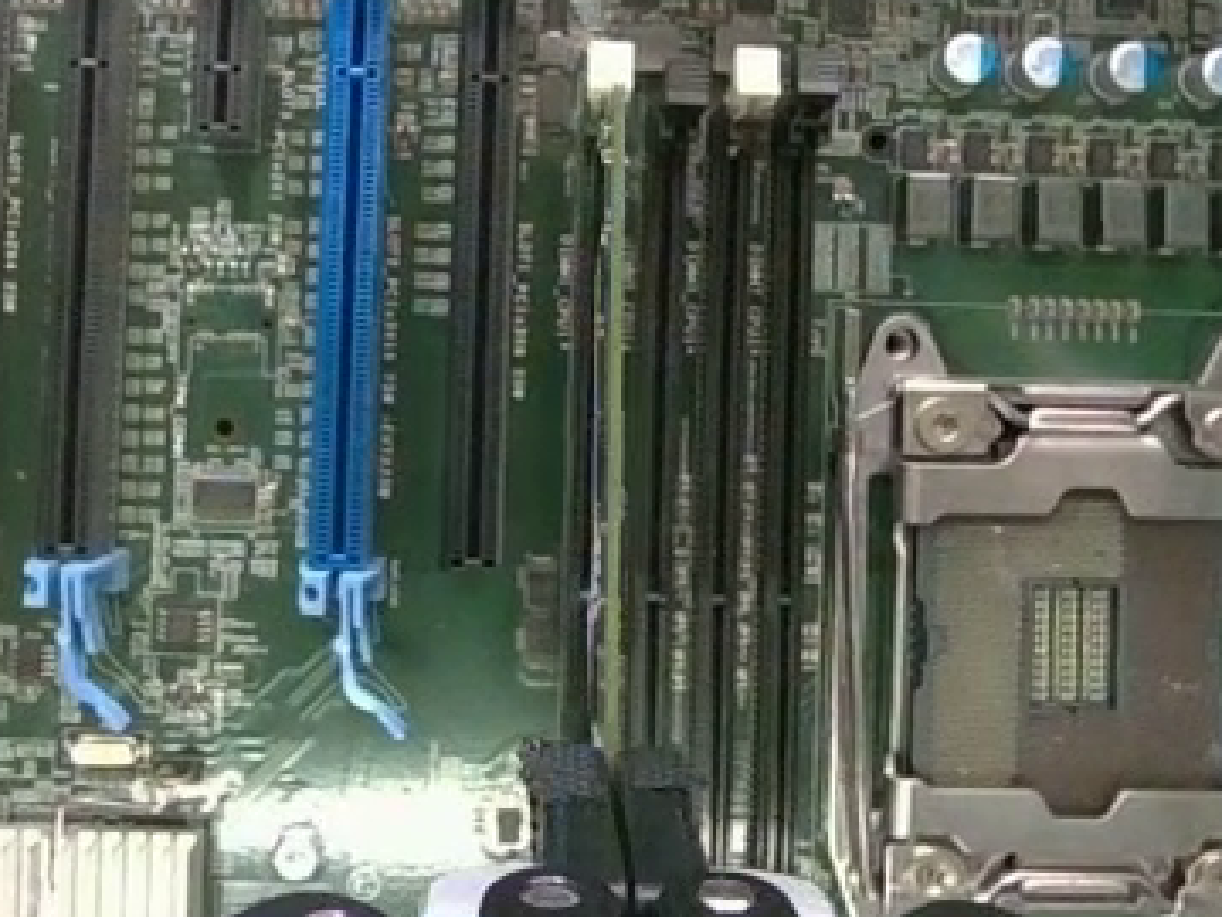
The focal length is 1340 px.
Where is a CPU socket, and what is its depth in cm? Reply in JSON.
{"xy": [1077, 714], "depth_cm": 21.0}
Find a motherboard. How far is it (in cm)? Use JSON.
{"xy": [626, 242], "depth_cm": 21.0}
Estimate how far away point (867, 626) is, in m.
0.211
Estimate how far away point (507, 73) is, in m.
0.210
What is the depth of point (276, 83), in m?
0.214
